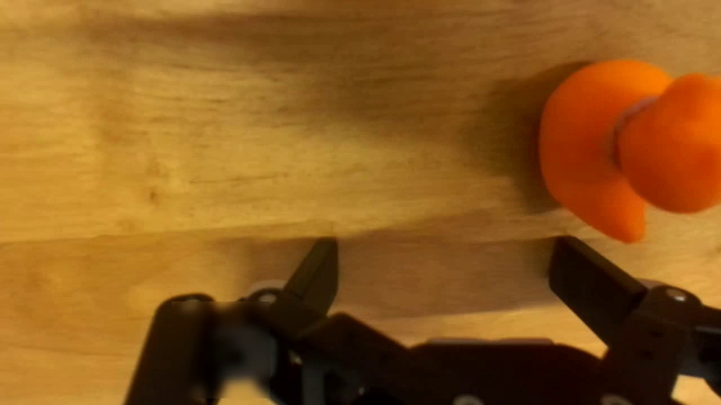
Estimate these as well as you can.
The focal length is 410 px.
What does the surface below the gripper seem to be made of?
It seems to be made of wood.

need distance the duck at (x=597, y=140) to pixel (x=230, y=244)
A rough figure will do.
Roughly 120 mm.

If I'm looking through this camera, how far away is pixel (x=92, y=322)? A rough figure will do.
Roughly 161 mm.

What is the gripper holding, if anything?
The gripper's jaws are open and it isn't holding anything.

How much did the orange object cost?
Can't tell from the photo.

